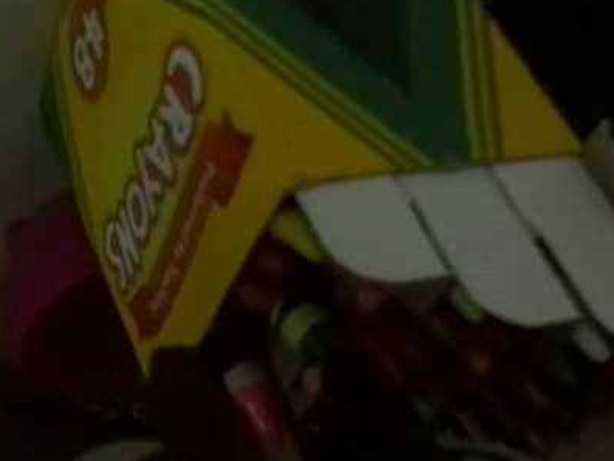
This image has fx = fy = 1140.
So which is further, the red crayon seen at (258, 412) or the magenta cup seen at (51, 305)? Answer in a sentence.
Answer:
Comparing how far the red crayon seen at (258, 412) and the magenta cup seen at (51, 305) are from the camera, the farther is the magenta cup.
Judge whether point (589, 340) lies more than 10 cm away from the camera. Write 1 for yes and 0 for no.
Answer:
1
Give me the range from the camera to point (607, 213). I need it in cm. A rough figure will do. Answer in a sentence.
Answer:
Measured from the camera, point (607, 213) is 19 cm away.
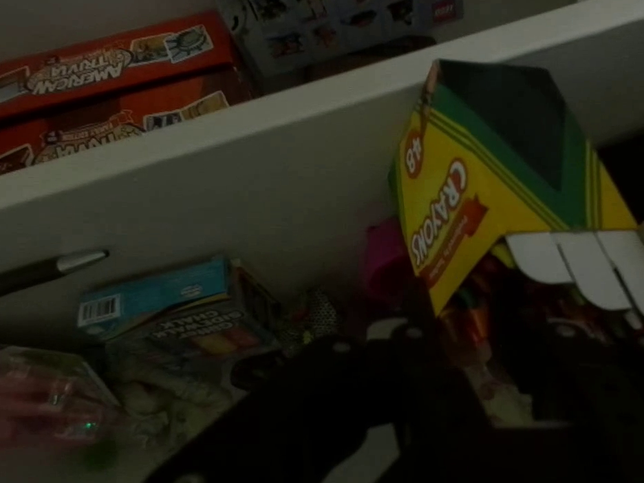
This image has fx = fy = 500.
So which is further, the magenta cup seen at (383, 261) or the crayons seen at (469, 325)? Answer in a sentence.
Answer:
Comparing how far the magenta cup seen at (383, 261) and the crayons seen at (469, 325) are from the camera, the farther is the magenta cup.
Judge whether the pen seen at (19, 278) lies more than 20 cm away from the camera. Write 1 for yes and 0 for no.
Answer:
1
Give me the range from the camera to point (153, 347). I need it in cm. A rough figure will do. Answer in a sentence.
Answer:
Measured from the camera, point (153, 347) is 31 cm away.
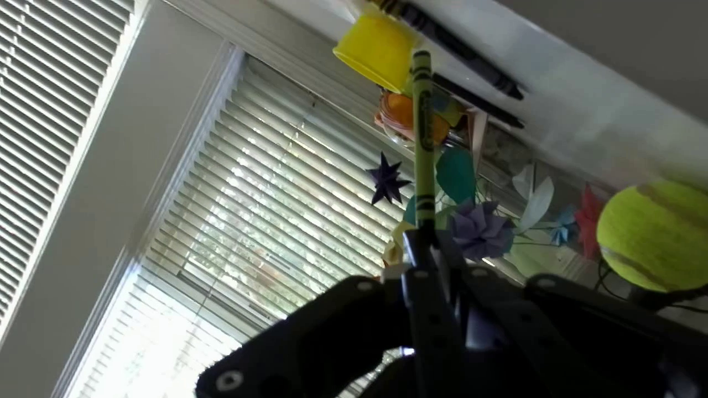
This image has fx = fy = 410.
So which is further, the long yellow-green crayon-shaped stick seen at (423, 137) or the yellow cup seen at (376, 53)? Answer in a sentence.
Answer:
Comparing how far the long yellow-green crayon-shaped stick seen at (423, 137) and the yellow cup seen at (376, 53) are from the camera, the farther is the yellow cup.
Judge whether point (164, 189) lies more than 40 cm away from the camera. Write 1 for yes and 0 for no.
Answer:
1
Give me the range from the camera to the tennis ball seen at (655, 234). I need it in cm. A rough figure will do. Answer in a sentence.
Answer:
Measured from the camera, the tennis ball seen at (655, 234) is 22 cm away.
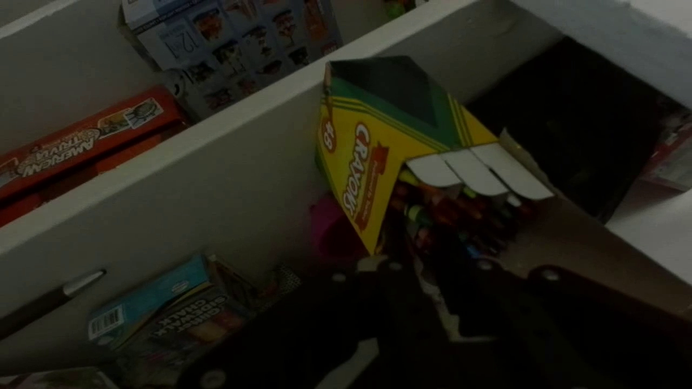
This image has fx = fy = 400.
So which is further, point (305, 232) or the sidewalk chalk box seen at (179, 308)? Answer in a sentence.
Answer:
Comparing how far point (305, 232) and the sidewalk chalk box seen at (179, 308) are from the camera, the farther is point (305, 232).
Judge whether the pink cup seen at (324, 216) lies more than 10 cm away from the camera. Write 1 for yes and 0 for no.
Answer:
1
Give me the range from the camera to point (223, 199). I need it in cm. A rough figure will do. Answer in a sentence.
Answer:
Measured from the camera, point (223, 199) is 25 cm away.
